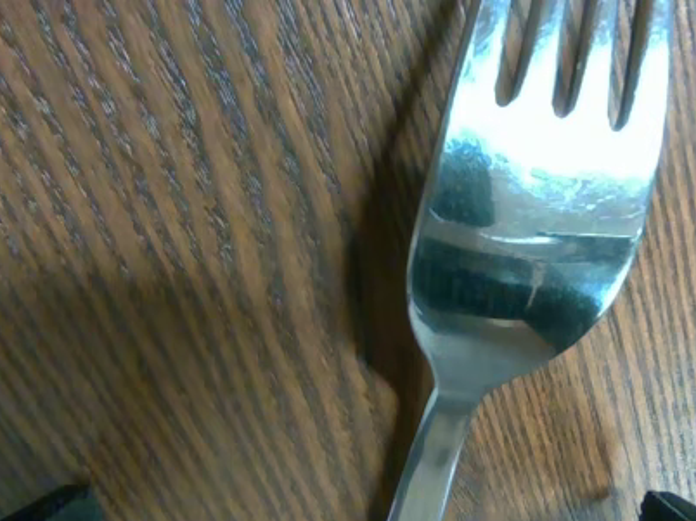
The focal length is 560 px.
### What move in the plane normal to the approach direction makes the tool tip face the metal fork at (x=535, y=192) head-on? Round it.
Right: 1 inch, up: 2 inches.

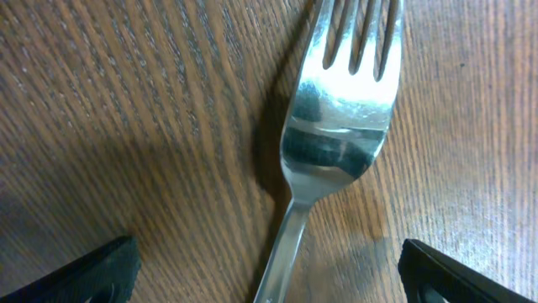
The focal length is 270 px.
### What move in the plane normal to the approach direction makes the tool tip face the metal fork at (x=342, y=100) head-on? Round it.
Right: 1 inch, up: 2 inches.

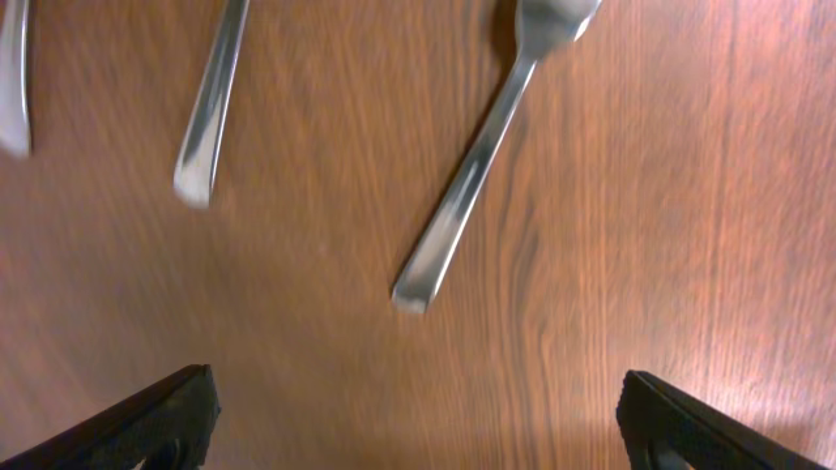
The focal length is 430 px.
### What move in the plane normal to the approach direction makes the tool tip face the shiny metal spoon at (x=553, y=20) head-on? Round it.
Right: 2 inches, up: 3 inches.

